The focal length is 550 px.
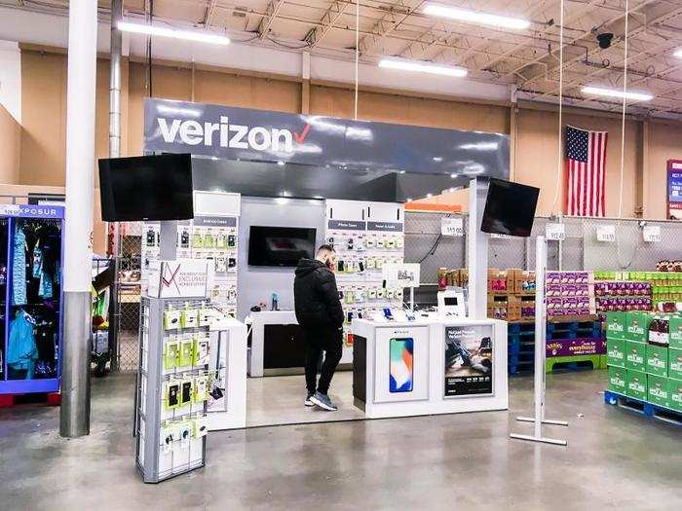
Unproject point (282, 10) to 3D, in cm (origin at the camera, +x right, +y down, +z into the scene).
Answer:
(-116, -482, 1088)

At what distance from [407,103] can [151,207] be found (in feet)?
32.6

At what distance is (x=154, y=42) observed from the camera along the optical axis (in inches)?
453

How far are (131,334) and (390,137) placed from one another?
662 centimetres

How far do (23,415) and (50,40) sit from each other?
8142 mm

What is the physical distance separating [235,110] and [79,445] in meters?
3.28

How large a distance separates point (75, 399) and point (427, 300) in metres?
6.39

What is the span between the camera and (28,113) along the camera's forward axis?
1079 cm

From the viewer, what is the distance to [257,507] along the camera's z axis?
3.52 m

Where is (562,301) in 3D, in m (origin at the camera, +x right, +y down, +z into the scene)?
(3.38, 0.70, 8.45)

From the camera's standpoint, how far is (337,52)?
12.8 meters

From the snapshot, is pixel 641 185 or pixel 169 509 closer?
pixel 169 509

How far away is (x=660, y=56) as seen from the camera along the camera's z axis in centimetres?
1253

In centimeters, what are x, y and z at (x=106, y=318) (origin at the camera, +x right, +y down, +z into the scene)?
(-339, 92, 803)

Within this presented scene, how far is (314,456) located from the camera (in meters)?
4.50

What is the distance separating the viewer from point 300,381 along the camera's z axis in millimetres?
7426

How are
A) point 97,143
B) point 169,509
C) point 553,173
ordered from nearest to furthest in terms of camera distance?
1. point 169,509
2. point 97,143
3. point 553,173

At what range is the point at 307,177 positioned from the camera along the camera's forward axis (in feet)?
24.7

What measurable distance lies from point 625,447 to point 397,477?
220 cm

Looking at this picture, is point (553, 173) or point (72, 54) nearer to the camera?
point (72, 54)

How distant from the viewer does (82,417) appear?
4961mm

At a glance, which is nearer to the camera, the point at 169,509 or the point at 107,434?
the point at 169,509

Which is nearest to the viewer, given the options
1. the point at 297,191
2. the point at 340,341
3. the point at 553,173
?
the point at 340,341
